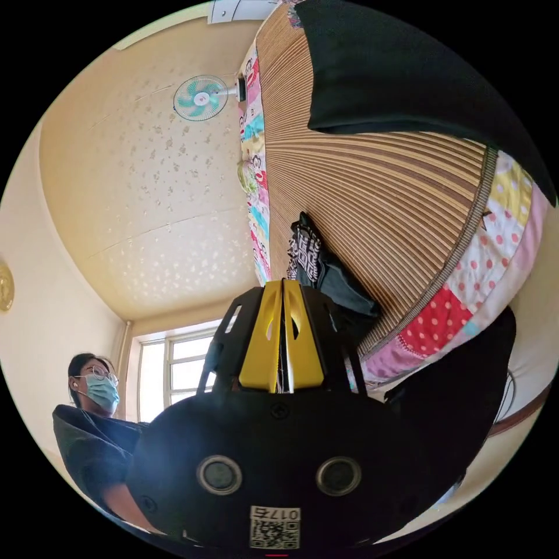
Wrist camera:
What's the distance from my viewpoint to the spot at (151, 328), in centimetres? 185.8 cm
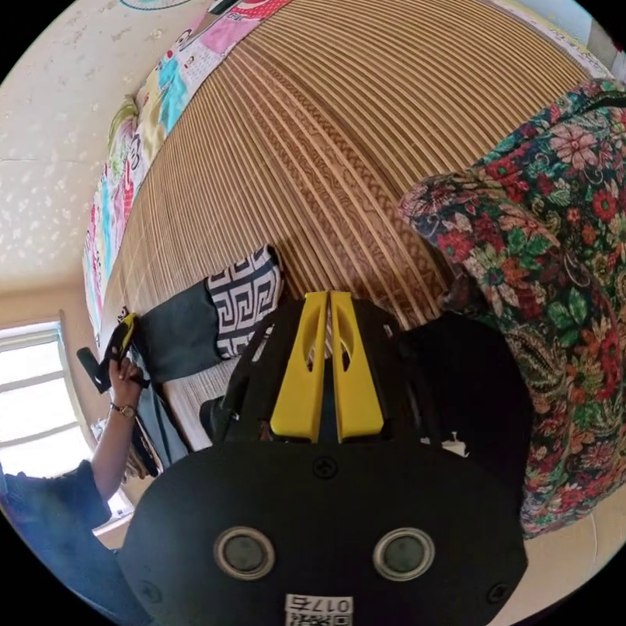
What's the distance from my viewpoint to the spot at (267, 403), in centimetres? 6.8 cm
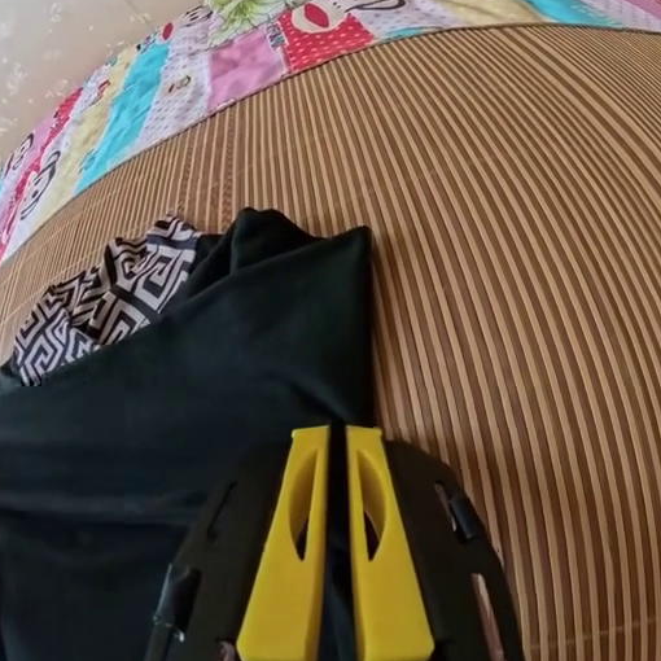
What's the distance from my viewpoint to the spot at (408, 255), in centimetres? 19.8 cm
